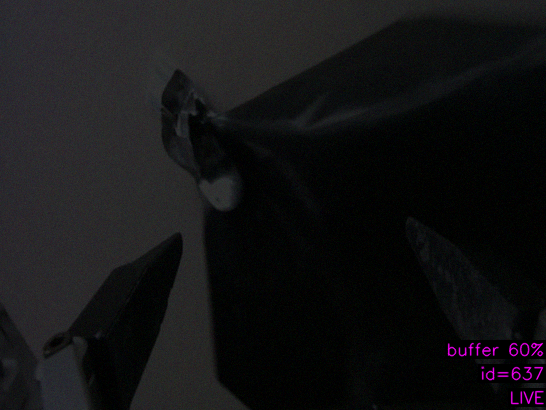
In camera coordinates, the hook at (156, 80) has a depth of 30 cm.
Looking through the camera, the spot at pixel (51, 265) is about 48 cm away.
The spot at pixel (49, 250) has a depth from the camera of 48 cm.
